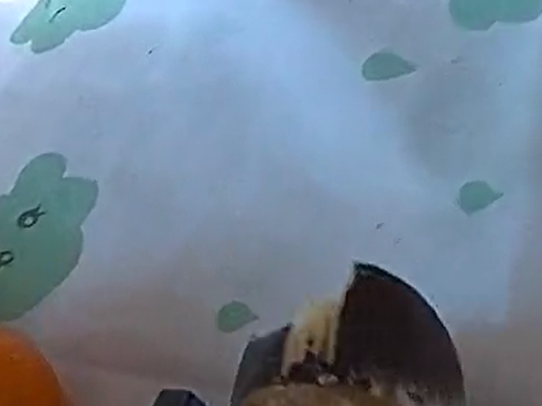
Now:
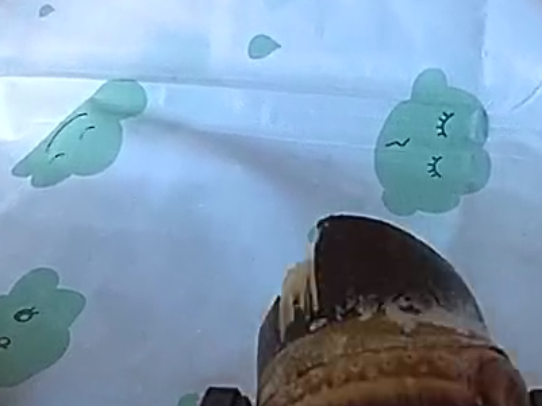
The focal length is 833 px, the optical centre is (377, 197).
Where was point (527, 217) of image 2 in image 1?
out of view
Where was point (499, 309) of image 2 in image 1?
out of view
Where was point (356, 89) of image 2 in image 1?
out of view
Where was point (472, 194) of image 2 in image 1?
out of view
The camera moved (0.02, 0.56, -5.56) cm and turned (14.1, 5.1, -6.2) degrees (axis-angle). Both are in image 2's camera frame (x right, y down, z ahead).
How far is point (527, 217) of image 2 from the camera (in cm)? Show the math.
In image 1: out of view, so can't triangulate
Estimated depth ≈ 27.4 cm
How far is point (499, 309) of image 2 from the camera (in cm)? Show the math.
In image 1: out of view, so can't triangulate
Estimated depth ≈ 23.3 cm
